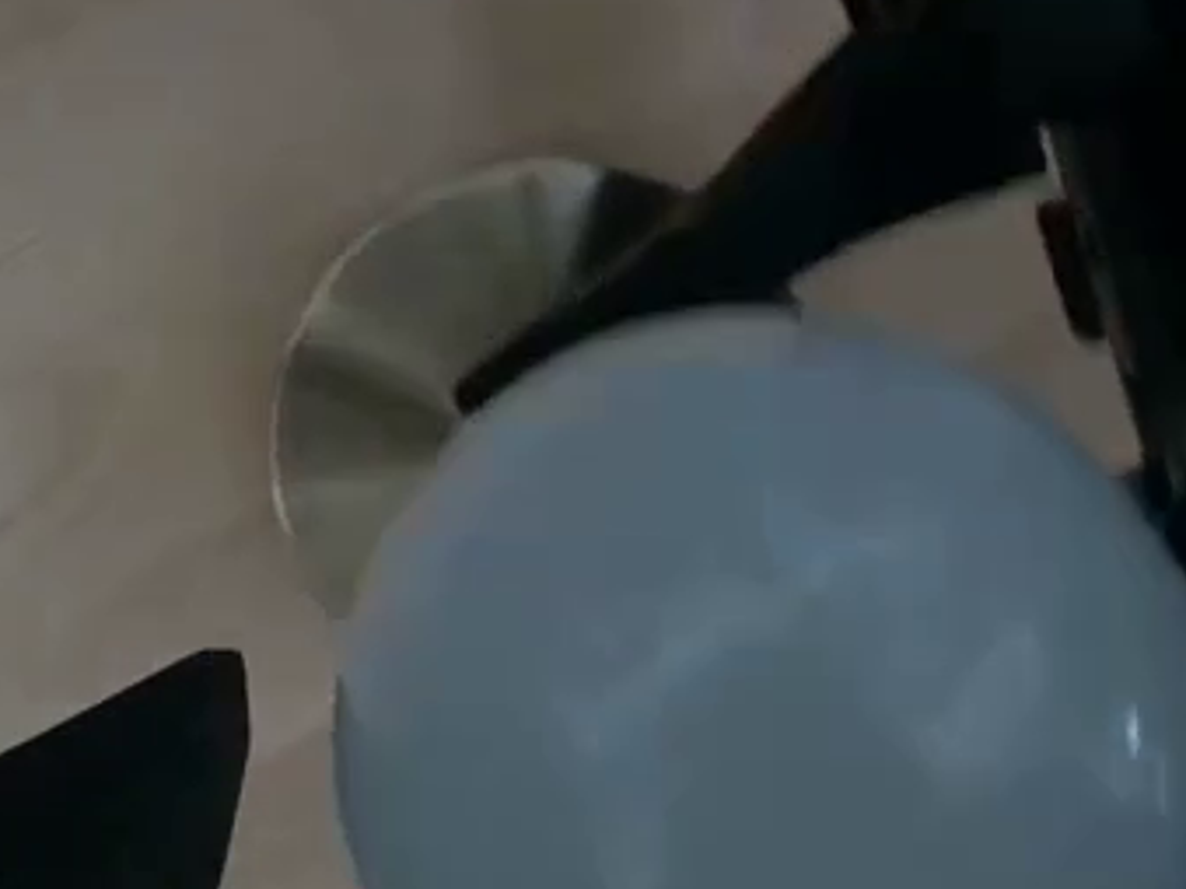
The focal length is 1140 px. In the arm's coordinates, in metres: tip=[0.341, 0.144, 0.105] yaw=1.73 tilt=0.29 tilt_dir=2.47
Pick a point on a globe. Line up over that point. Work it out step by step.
Globe: pixel (778, 736)
Where the gripper would land: (615, 692)
Offset right in the picture ≈ -0.002 m
Offset up in the picture ≈ 0.011 m, ignoring height (the point only appears below the landing spot because of the viewpoint)
Picture right, in the arm's axes = (cos(yaw), sin(yaw)) = (cos(1.73), sin(1.73)) = (-0.159, 0.987)
Picture up, in the arm's axes = (-sin(yaw), cos(yaw)) = (-0.987, -0.159)
Move = offset right · picture right + offset up · picture up = -0.002 · (-0.159, 0.987) + 0.011 · (-0.987, -0.159) = (-0.011, -0.004) m
Target = tip + move = (0.341, 0.144) + (-0.011, -0.004) = (0.330, 0.140) m
Length of the move = √((-0.011)² + (-0.004)²) = 0.012 m
Lined up before moving (within 0.02 m)? 0.012 < 0.02, so yes
